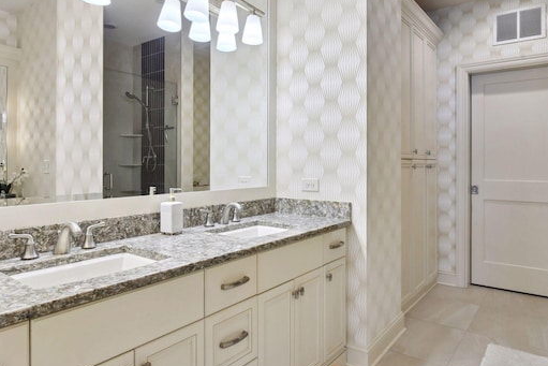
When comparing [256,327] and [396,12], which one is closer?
[256,327]

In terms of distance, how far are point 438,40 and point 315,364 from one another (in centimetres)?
316

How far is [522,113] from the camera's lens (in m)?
3.43

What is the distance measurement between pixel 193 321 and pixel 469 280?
3295 millimetres

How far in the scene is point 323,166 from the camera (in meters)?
2.39

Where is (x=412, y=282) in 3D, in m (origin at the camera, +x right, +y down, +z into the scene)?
(1.14, 0.82, 3.16)

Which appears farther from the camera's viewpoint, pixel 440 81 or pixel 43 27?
pixel 440 81

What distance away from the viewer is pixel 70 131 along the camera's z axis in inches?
62.1

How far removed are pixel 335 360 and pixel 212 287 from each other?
115cm

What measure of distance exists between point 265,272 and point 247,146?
3.48ft

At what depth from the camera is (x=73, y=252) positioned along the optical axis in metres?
1.43

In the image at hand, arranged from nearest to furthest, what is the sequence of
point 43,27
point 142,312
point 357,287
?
1. point 142,312
2. point 43,27
3. point 357,287

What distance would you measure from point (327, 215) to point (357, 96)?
74 cm

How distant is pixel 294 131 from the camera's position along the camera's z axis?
252 cm

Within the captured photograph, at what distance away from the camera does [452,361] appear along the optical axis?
2.34 meters

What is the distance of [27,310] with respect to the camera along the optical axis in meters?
0.89

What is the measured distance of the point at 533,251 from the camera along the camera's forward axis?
3448 millimetres

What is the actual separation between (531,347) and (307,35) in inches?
97.9

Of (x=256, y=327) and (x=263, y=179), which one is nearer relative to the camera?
(x=256, y=327)

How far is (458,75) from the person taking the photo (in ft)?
11.8

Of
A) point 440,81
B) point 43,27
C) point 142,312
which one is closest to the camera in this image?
point 142,312

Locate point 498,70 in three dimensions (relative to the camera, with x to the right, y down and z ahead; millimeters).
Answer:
(2071, -1042, 3468)

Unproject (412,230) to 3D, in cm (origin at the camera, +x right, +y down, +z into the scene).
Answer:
(114, 39, 313)
